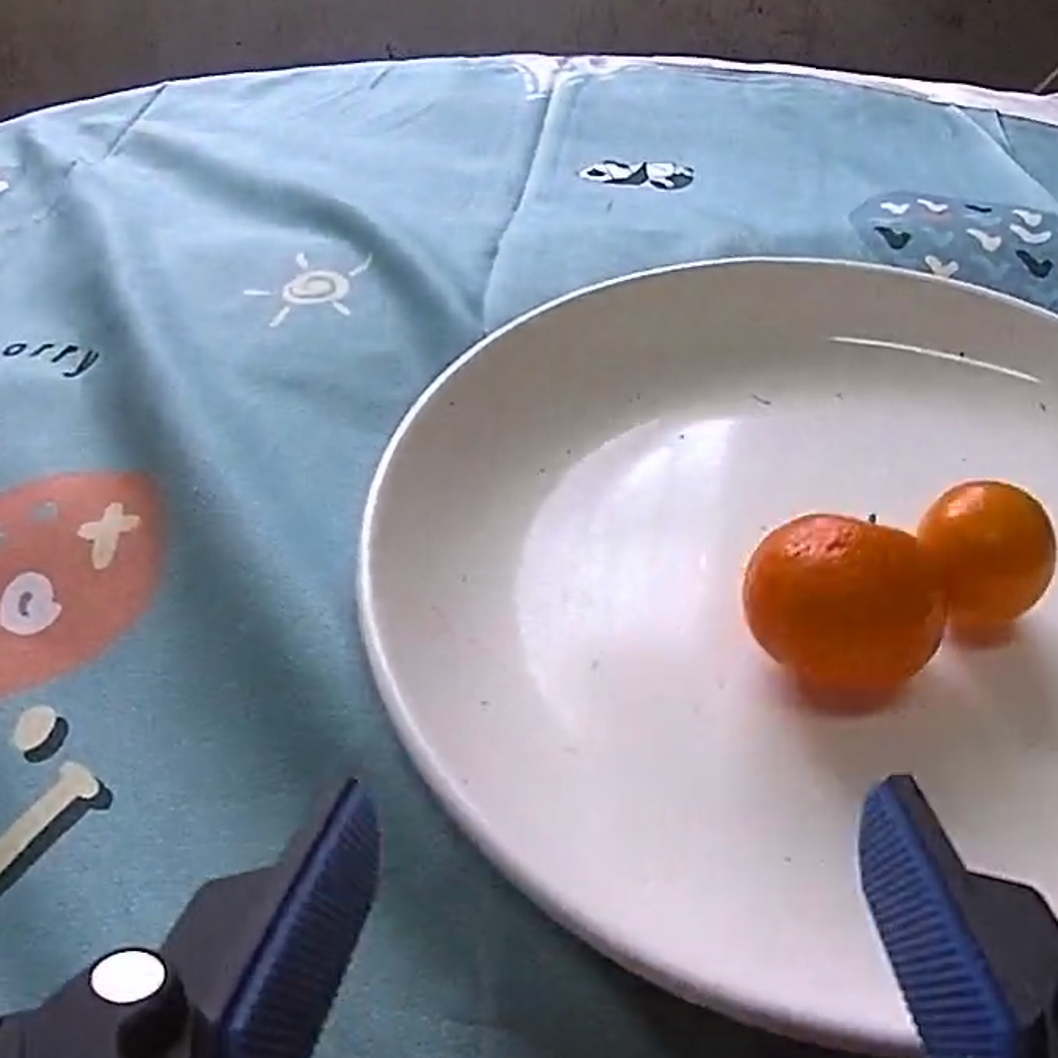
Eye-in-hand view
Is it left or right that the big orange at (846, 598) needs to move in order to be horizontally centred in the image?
Left

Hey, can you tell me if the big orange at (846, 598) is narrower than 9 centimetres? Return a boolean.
True

